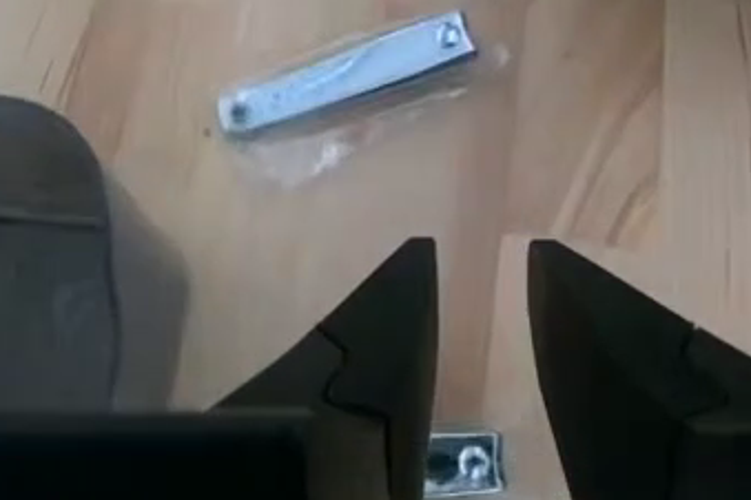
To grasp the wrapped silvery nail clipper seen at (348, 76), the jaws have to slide left.
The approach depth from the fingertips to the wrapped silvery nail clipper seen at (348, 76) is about 4.6 in.
